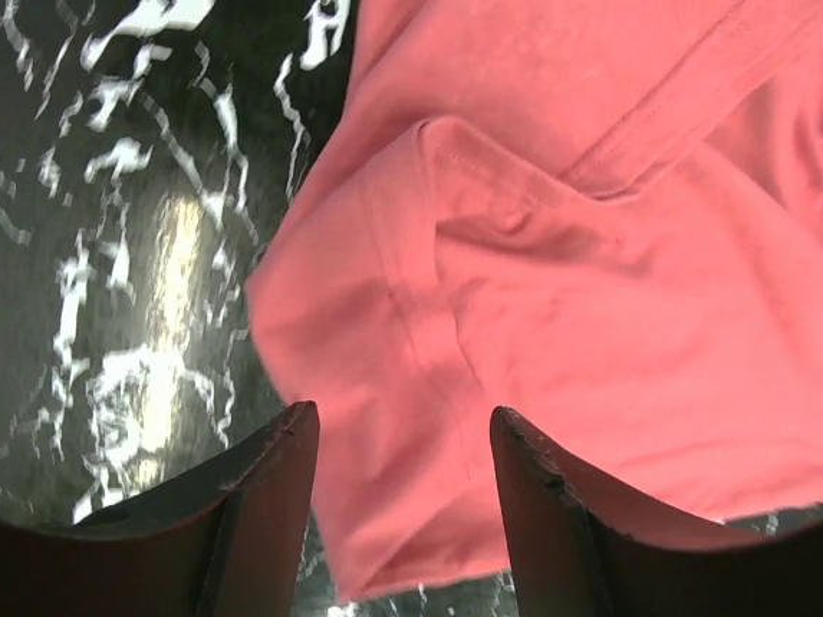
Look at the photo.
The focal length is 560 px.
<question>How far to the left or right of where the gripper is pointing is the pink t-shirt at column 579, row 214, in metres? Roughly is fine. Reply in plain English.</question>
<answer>The left-right offset of the pink t-shirt at column 579, row 214 with respect to the end effector is 0.07 m right.</answer>
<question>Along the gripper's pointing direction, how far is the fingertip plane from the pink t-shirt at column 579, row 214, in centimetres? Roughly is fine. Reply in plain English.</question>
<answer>To be level with the pink t-shirt at column 579, row 214, the gripper must still advance 11 cm.</answer>
